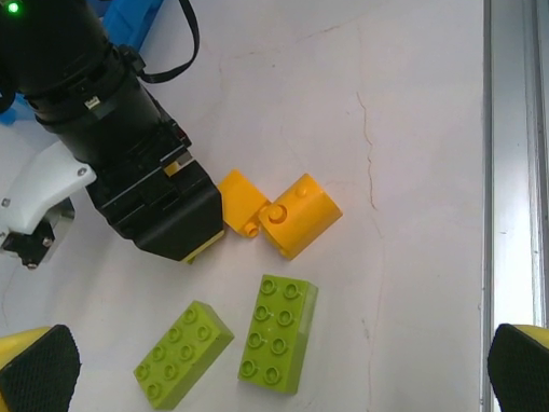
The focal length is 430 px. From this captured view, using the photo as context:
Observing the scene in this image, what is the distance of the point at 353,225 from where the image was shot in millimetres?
276

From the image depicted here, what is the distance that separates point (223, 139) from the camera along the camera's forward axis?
35.7 cm

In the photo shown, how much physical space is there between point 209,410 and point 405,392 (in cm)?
12.2

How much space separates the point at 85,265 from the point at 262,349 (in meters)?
0.20

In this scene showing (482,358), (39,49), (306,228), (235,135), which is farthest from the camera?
(235,135)

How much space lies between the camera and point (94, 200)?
0.25 metres

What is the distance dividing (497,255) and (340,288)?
3.59 inches

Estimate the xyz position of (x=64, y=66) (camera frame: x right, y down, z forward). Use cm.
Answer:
(-10.3, -6.8, 20.3)

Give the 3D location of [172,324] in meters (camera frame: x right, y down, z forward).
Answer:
(-0.074, 0.085, 0.308)

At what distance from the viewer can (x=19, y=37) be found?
18.7 centimetres

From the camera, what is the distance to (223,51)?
15.85 inches

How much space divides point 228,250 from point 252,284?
34 mm

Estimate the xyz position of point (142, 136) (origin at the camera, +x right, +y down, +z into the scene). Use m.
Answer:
(-0.077, -0.041, 0.245)

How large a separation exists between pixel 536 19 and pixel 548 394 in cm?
29.0

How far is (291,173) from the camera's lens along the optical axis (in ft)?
1.03

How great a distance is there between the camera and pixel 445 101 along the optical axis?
28.2cm

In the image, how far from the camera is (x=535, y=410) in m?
0.08

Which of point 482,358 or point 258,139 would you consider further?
point 258,139

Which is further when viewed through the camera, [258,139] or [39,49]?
[258,139]

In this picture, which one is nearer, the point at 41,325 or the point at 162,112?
the point at 162,112

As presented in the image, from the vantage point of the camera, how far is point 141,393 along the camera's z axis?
297mm

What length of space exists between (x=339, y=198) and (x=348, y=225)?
0.070 ft

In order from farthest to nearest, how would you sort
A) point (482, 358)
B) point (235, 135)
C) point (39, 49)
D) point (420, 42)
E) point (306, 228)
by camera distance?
point (235, 135), point (420, 42), point (306, 228), point (482, 358), point (39, 49)
